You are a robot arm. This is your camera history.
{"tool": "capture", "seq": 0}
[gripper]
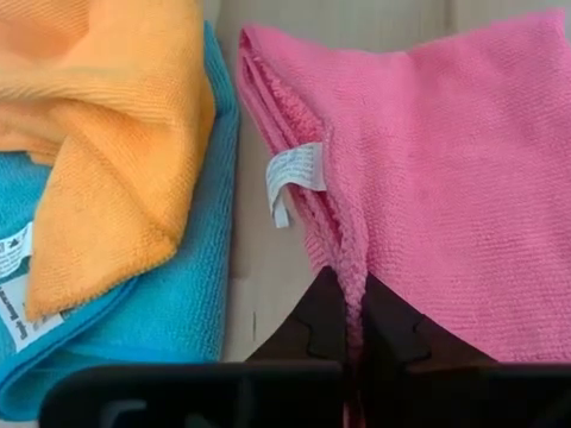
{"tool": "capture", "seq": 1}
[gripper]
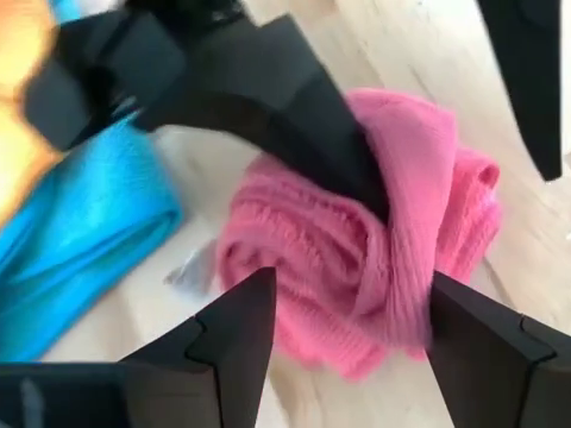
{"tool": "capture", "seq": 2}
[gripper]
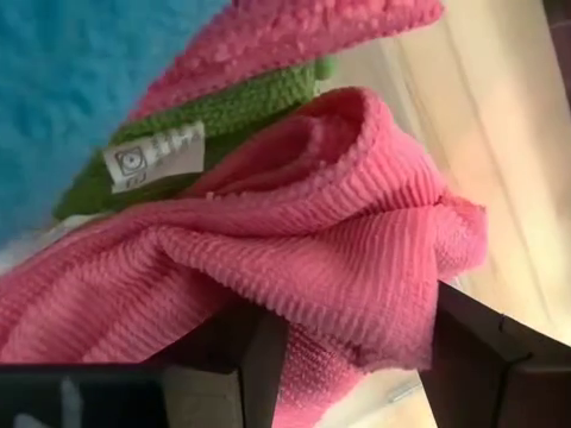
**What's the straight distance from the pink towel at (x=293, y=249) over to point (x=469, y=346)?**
4.0 centimeters.

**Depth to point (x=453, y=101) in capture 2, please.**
12.1 centimeters.

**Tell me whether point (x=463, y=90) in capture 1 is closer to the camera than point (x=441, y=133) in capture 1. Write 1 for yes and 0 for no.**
0

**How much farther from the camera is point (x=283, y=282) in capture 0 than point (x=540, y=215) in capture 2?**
3.3 centimeters.

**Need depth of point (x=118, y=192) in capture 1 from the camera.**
15.4 centimeters.

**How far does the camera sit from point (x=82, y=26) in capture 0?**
24.7 centimeters.

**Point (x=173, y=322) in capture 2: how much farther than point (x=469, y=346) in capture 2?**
2.5 centimeters.

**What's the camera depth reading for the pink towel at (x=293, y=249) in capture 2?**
8.5 centimeters.

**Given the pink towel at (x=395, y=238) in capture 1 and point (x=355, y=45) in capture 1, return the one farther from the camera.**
Point (x=355, y=45) in capture 1.

